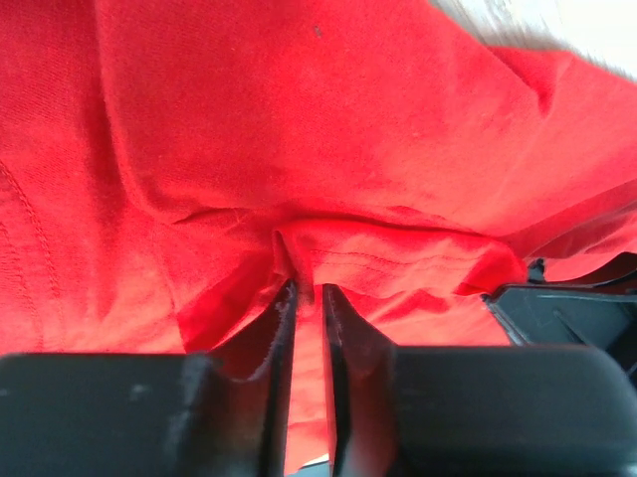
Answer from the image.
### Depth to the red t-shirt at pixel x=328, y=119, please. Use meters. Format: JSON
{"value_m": 0.110}

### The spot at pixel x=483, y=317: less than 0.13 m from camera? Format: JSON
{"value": false}

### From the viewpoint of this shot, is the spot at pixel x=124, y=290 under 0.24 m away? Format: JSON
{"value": true}

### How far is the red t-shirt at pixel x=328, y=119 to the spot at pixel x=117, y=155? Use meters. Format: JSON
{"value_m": 0.057}

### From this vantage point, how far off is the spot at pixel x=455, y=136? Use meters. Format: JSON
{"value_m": 0.127}

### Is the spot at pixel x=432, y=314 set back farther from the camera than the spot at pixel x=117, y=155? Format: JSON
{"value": true}

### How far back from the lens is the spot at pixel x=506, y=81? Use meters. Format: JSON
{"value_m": 0.119}

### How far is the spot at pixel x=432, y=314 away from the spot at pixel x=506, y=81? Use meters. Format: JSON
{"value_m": 0.143}

